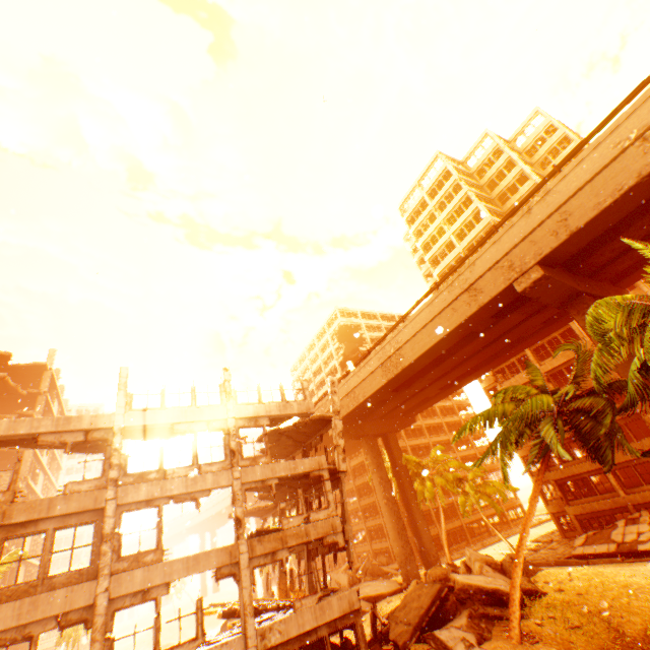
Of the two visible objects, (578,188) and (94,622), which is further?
(578,188)

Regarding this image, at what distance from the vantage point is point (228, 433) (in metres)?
16.7

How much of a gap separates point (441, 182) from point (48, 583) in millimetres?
54183

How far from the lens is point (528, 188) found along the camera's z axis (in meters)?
40.3

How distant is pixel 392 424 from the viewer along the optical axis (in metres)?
37.8

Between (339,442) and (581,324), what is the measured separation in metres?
15.6

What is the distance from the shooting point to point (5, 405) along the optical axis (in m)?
37.3

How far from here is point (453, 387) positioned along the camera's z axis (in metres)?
33.7

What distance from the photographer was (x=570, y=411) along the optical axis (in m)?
13.0

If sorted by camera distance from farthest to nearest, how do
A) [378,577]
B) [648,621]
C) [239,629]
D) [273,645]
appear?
1. [378,577]
2. [648,621]
3. [239,629]
4. [273,645]

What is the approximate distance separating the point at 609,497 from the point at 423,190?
42.2 m

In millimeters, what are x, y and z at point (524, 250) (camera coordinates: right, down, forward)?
(11082, -4145, 18047)

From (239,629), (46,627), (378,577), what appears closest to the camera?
(46,627)

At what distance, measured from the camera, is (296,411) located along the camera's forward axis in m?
19.0

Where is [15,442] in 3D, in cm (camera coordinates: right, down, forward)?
(-1302, 494, 1369)

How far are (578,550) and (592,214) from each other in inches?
1046

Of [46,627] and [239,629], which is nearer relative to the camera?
[46,627]

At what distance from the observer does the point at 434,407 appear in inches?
2346

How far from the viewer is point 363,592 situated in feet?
90.5

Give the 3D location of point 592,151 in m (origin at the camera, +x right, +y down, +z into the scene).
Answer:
(12.69, -8.21, 15.41)

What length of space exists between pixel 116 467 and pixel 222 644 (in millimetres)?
7856

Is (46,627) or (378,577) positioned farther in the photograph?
(378,577)

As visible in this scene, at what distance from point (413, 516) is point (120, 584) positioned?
28209 millimetres
